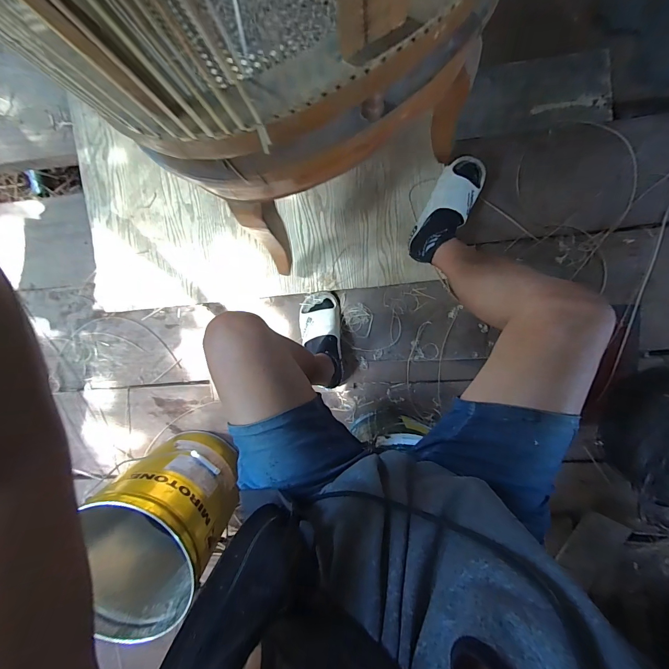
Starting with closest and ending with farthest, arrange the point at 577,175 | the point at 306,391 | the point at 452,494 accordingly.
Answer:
the point at 452,494, the point at 306,391, the point at 577,175

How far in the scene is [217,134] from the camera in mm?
336

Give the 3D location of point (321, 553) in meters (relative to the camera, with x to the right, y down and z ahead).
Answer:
(-0.013, 0.212, 0.328)

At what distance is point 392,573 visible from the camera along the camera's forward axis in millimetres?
278

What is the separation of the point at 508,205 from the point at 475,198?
0.108 metres

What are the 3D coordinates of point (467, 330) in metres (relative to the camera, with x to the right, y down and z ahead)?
(0.340, -0.011, 0.868)

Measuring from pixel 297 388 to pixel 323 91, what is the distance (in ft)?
1.132

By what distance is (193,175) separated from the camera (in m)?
0.457

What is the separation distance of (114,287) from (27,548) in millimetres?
952

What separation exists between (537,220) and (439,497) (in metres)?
0.736

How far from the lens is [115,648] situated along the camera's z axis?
64.5 cm

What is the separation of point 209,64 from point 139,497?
753 millimetres

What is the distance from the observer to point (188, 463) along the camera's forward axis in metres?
0.795

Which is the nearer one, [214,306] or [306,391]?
[306,391]

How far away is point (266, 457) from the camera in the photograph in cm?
45.4

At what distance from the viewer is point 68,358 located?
982 millimetres

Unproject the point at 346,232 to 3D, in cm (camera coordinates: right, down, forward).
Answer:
(3.0, -26.0, 86.9)

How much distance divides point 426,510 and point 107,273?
1008mm

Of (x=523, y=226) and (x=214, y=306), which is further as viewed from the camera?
(x=214, y=306)

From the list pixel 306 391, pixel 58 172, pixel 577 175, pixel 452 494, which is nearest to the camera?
pixel 452 494

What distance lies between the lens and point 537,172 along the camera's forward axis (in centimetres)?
80.7

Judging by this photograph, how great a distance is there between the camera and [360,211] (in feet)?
2.819
